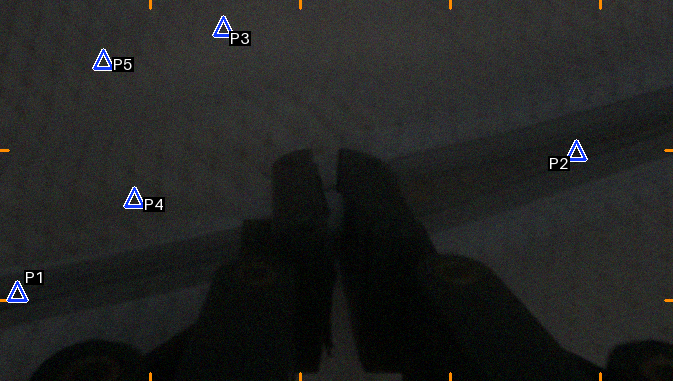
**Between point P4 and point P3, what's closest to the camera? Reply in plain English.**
Between point P4 and point P3, the lens is nearest to point P4.

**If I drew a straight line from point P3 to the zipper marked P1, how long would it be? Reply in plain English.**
Straight-line distance, point P3 to the zipper marked P1: 8.4 centimeters.

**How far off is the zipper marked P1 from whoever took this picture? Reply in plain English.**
The estimated depth of the zipper marked P1 from the camera is 9.6 centimeters.

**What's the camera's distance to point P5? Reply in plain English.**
Along the camera's viewing axis, point P5 is 13.1 centimeters out.

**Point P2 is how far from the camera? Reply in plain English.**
Point P2 appears at a camera distance of 12.3 centimeters.

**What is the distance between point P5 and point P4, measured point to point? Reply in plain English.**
The distance from point P5 to point P4 is 5.0 centimeters.

